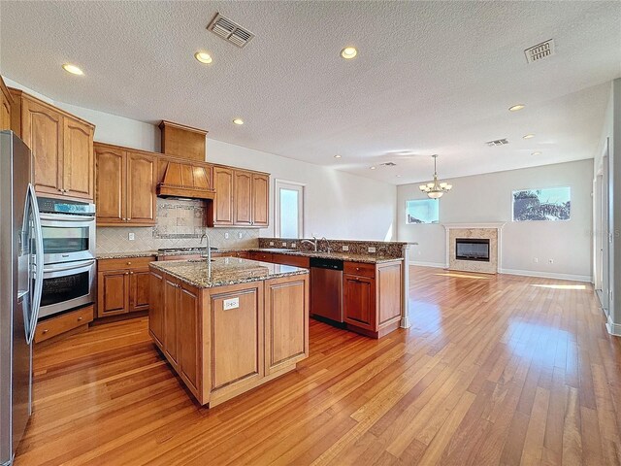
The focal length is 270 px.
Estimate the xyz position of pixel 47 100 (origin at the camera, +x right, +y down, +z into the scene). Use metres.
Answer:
(-3.40, -1.71, 3.49)

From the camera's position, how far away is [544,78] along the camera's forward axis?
2.95 m

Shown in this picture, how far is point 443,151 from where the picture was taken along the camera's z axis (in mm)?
5875

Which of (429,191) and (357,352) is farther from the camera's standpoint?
(429,191)

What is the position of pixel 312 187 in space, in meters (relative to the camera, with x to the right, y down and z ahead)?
(0.06, -1.19, 7.13)

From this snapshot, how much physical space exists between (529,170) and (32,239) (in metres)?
9.75

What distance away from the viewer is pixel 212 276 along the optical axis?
80.7 inches

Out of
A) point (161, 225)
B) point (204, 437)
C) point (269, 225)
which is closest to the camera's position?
point (204, 437)

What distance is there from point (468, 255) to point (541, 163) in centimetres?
304

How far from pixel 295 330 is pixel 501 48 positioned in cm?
315

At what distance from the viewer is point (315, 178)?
7.21 metres

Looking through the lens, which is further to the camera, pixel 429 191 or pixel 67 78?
pixel 429 191

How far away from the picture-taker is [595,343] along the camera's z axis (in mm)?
2951

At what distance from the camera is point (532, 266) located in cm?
737

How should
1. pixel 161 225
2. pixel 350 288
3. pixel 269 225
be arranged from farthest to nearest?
pixel 269 225, pixel 161 225, pixel 350 288

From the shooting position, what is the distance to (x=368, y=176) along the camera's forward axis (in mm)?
8703

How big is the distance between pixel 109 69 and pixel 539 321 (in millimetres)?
6034

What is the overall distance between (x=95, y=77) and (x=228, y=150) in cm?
254

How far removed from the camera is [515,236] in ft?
25.0

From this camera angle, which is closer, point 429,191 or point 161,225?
point 161,225

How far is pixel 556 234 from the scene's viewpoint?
23.0ft

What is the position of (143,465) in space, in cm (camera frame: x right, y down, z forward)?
(-88, 122, 142)

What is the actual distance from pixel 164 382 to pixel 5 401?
0.99 metres
